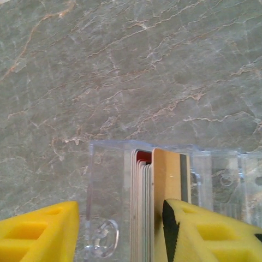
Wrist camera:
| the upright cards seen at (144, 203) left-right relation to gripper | Right. |
